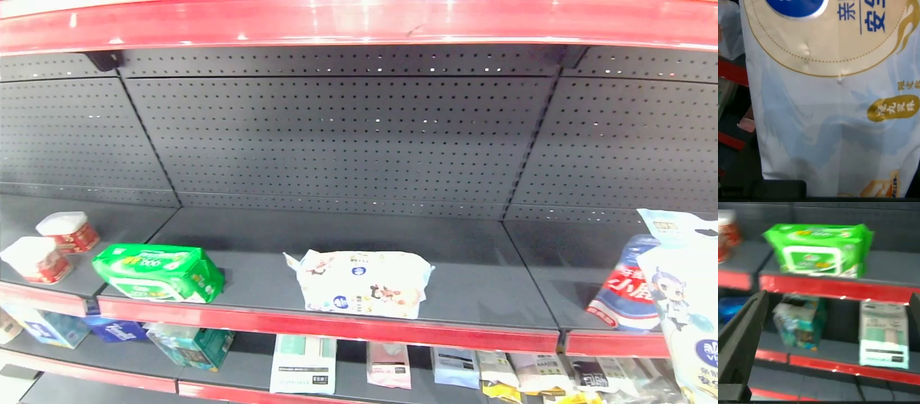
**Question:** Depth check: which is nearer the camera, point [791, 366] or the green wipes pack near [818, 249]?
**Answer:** the green wipes pack near [818, 249]

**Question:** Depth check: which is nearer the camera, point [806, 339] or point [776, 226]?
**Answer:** point [776, 226]

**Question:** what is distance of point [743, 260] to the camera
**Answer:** 475 mm

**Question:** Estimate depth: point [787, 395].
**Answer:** 920 mm

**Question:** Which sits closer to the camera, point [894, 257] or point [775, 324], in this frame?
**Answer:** point [894, 257]

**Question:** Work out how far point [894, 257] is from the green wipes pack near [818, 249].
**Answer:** 220 mm

